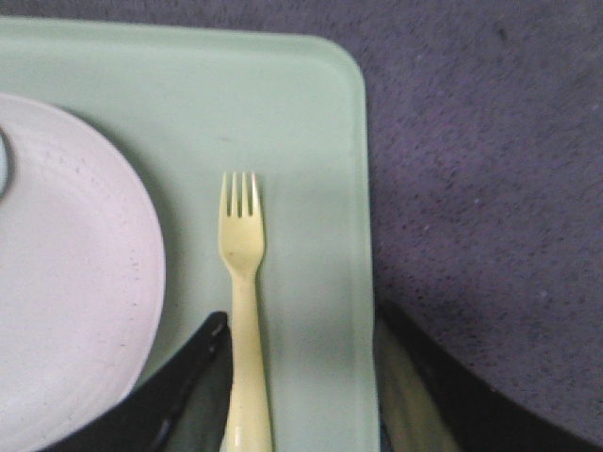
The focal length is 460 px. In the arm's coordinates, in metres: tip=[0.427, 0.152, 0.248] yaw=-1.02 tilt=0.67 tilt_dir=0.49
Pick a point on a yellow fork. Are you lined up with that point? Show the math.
Yellow fork: pixel (241, 225)
Spot straight below the gripper: (298, 353)
Offset right in the picture ~ -0.031 m
Offset up in the picture ~ 0.068 m
Picture right, in the arm's axes = (cos(yaw), sin(yaw)) = (cos(-1.02), sin(-1.02)) = (0.523, -0.852)
Picture up, in the arm's axes = (-sin(yaw), cos(yaw)) = (0.852, 0.523)
Move = offset right * picture right + offset up * picture up = -0.031 * (0.523, -0.852) + 0.068 * (0.852, 0.523) = (0.042, 0.062) m
Goal = tip + move = (0.427, 0.152) + (0.042, 0.062) = (0.469, 0.214) m
Distance to move = sqrt(0.042**2 + 0.062**2) = 0.075 m
Lined up (within 0.02 m)? 0.075 >= 0.02, so no
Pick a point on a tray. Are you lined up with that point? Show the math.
Tray: pixel (195, 104)
Spot straight below the gripper: (298, 353)
Offset right in the picture ~ -0.059 m
Offset up in the picture ~ 0.144 m
Picture right, in the arm's axes = (cos(yaw), sin(yaw)) = (cos(-1.02), sin(-1.02)) = (0.523, -0.852)
Picture up, in the arm's axes = (-sin(yaw), cos(yaw)) = (0.852, 0.523)
Move = offset right * picture right + offset up * picture up = -0.059 * (0.523, -0.852) + 0.144 * (0.852, 0.523) = (0.092, 0.126) m
Goal = tip + move = (0.427, 0.152) + (0.092, 0.126) = (0.519, 0.278) m
Distance to move = sqrt(0.092**2 + 0.126**2) = 0.156 m
Lined up (within 0.02 m)? 0.156 >= 0.02, so no
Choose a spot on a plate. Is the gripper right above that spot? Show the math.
Plate: pixel (82, 267)
Spot straight below the gripper: (298, 353)
Offset right in the picture ~ -0.112 m
Offset up in the picture ~ 0.044 m
Picture right, in the arm's axes = (cos(yaw), sin(yaw)) = (cos(-1.02), sin(-1.02)) = (0.523, -0.852)
Picture up, in the arm's axes = (-sin(yaw), cos(yaw)) = (0.852, 0.523)
Move = offset right * picture right + offset up * picture up = -0.112 * (0.523, -0.852) + 0.044 * (0.852, 0.523) = (-0.021, 0.118) m
Goal = tip + move = (0.427, 0.152) + (-0.021, 0.118) = (0.406, 0.270) m
Distance to move = sqrt((-0.021)**2 + 0.118**2) = 0.120 m
Lined up (within 0.02 m)? 0.120 >= 0.02, so no
